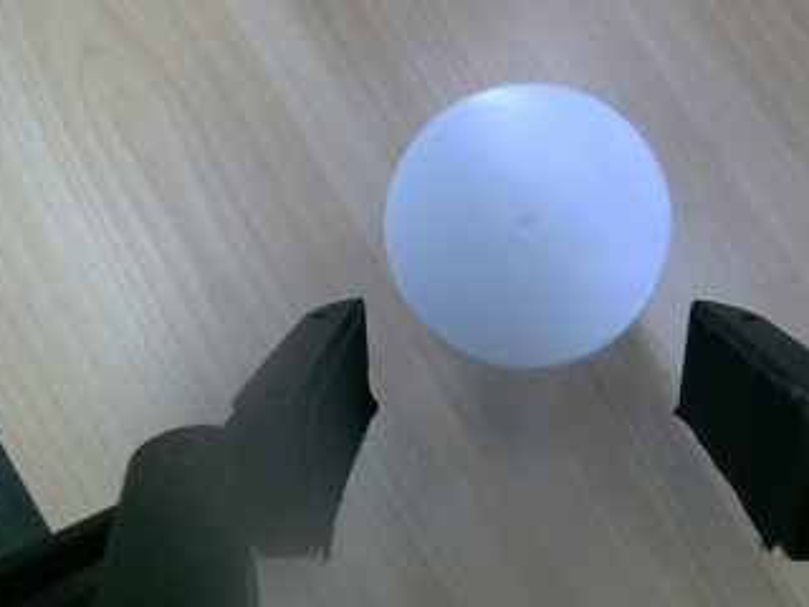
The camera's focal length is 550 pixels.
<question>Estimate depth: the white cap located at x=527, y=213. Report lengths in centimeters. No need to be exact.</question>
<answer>8</answer>
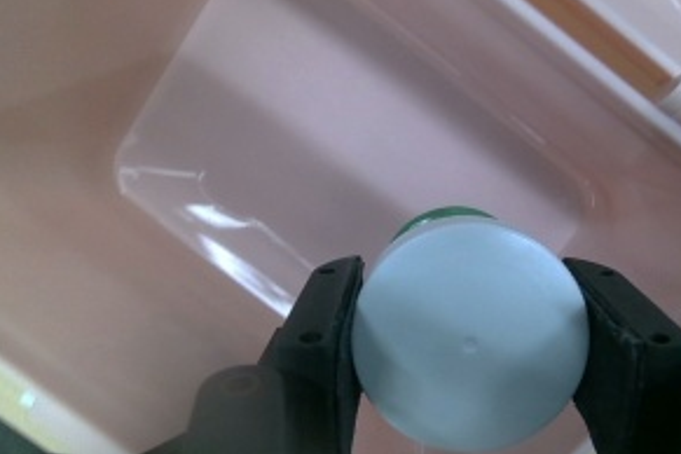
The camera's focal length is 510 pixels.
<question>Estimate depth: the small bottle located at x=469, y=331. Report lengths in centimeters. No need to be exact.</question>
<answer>8</answer>
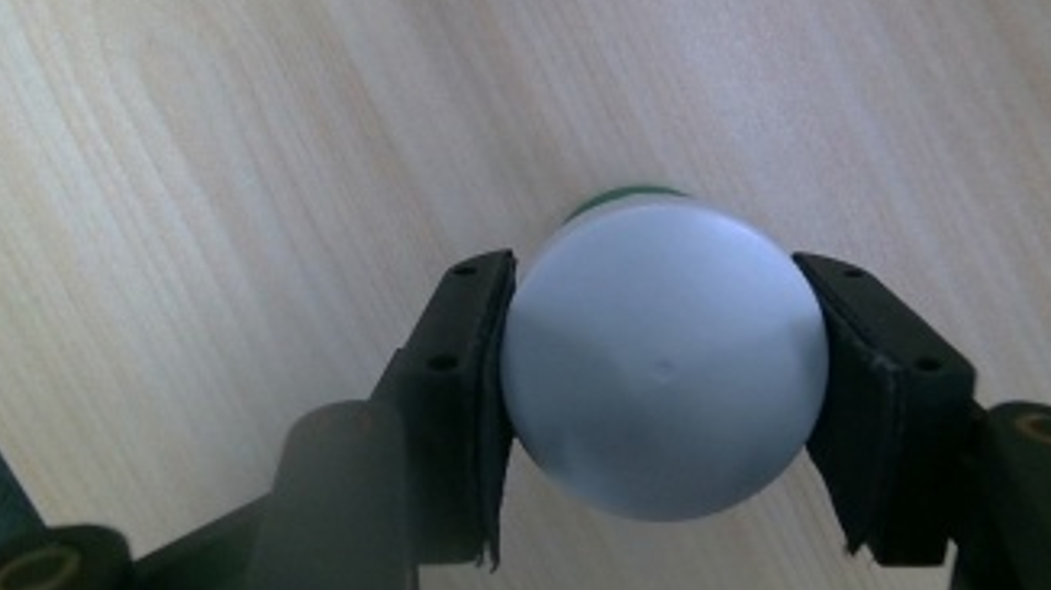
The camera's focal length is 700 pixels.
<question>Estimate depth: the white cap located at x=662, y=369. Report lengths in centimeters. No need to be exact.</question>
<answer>8</answer>
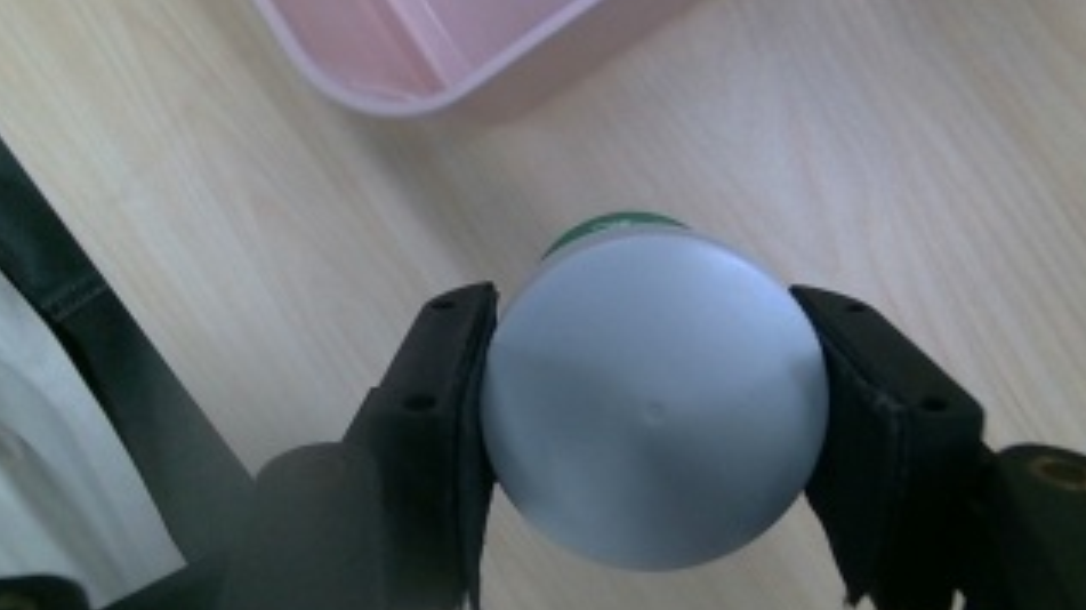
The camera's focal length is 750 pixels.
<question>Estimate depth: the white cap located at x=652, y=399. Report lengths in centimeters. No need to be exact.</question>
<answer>8</answer>
